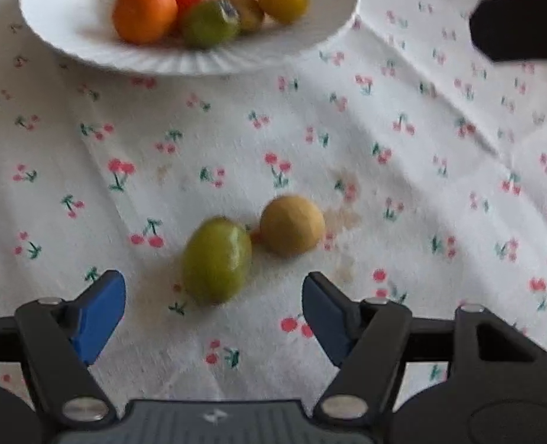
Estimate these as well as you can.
Question: Not the pixel distance, the real one: how far is the spot at (x=166, y=249) from the spot at (x=83, y=29)?
Answer: About 0.140 metres

Question: Not the pixel distance, the real one: how far is the spot at (x=243, y=149) from the spot at (x=226, y=65)?
Answer: About 0.044 metres

Question: Not the pixel distance, the real one: how far is the spot at (x=123, y=67) from the spot at (x=124, y=388)?
Answer: About 0.139 metres

Question: Looking at this photo, is the spot at (x=83, y=29) farther from the camera than the spot at (x=123, y=67)?
Answer: Yes

Question: Quick one: depth of the spot at (x=124, y=388)?
Answer: About 0.154 metres

Question: How far from the camera would you say the spot at (x=226, y=65) is?
Answer: About 0.199 metres

Question: I'm trying to tell which is farther from the camera, the spot at (x=166, y=249) or the spot at (x=243, y=149).
Answer: The spot at (x=243, y=149)

